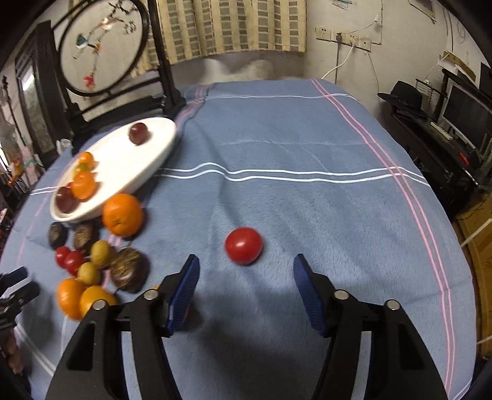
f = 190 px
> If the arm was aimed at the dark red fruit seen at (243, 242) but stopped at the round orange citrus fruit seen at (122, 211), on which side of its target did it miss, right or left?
left
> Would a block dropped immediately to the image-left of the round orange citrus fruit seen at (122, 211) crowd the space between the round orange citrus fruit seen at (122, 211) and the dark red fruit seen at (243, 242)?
no
